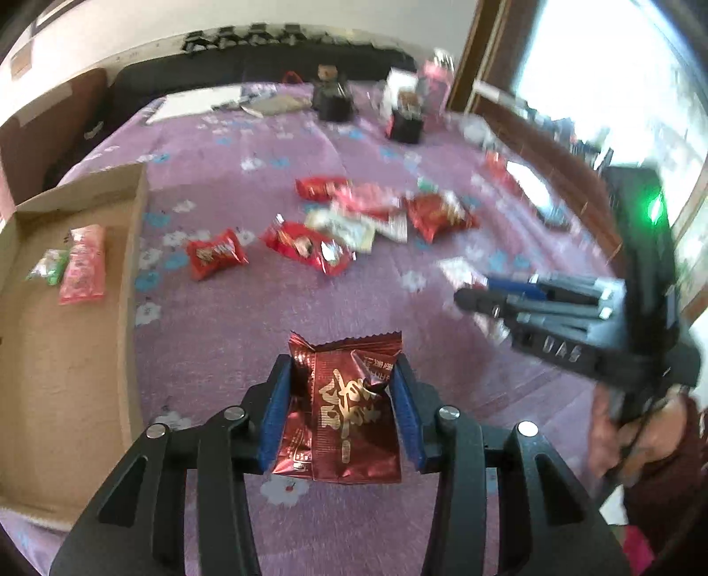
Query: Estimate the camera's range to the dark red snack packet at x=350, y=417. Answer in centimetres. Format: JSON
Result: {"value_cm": 10.3}
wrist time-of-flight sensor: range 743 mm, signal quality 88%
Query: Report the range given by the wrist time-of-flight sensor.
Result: 743 mm
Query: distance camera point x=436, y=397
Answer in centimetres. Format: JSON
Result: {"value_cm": 8.6}
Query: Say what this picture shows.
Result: A gripper holds a dark red shiny packet above a table scattered with small wrapped items, with a box on the left and another gripper on the right.
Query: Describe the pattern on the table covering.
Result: It has white and blue flowers scattered over a purple background.
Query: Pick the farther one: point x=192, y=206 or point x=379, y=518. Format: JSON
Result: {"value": "point x=192, y=206"}
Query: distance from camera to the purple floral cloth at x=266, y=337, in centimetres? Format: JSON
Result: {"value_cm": 16.1}
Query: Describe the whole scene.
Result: A table with a purple floral covering holds several small wrapped packets, mostly red, and an open tan box with a few packets inside stands on the left. In the foreground a black gripper with blue pads grasps a dark red packet, while a person's hand holds a second gripper on the right. Assorted items sit at the far end of the table, near a bright window.
